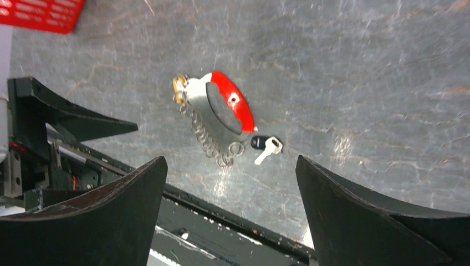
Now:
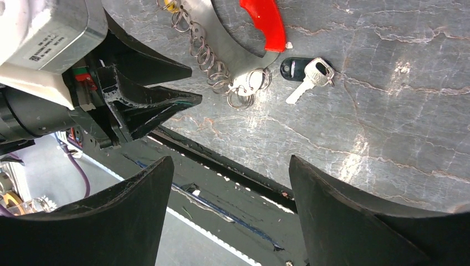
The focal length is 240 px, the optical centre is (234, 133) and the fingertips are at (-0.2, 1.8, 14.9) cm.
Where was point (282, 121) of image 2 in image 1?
[252, 175]
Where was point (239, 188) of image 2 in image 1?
[221, 228]
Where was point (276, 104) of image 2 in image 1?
[248, 164]
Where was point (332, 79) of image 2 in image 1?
[281, 149]
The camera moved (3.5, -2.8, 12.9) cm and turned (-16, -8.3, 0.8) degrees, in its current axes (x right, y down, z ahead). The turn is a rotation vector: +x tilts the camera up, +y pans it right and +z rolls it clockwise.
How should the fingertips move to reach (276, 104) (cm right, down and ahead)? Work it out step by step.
In image 1: (248, 164)
Lens distortion: small
Corrected for the turn = (248, 164) rotated by (16, 8.3, -0.8) degrees = (284, 96)
Parallax in x = 284 − 276 = 8 px, too small to triangulate
Depth by eye ≈ 25.2 cm
Right of the camera = (x − centre x) × depth ÷ focal length = (276 − 234) × 25.2 ÷ 240 = 4.4 cm
Down from the camera = (y − centre y) × depth ÷ focal length = (104 − 133) × 25.2 ÷ 240 = -3.0 cm
From the fingertips = (right, down, depth) − fingertips = (4.4, -3.0, 25.2) − (-0.2, 1.8, 14.9) = (4.6, -4.8, 10.3) cm
Between the fingers? no
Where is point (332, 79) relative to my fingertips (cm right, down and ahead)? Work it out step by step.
In image 1: (281, 149)
Lens distortion: small
Corrected for the turn = (281, 149) rotated by (16, 8.3, -0.8) degrees = (320, 79)
Parallax in x = 320 − 332 = -12 px
Pixels from centre = 320 − 234 = 86 px
Depth = (focal length × move right − pixels from centre × move ahead) ÷ parallax = (240 × 3.5 − 86 × 12.9) ÷ (-12) = (840 − 1109.4) ÷ (-12) = -269.4 ÷ (-12) = 22.4 cm
Right of the camera ≈ 9.3 cm
Down from the camera ≈ -5.2 cm
From the fingertips = (right, down, depth) − fingertips = (9.3, -5.2, 22.4) − (-0.2, 1.8, 14.9) = (9.5, -7.0, 7.5) cm
Between the fingers? no
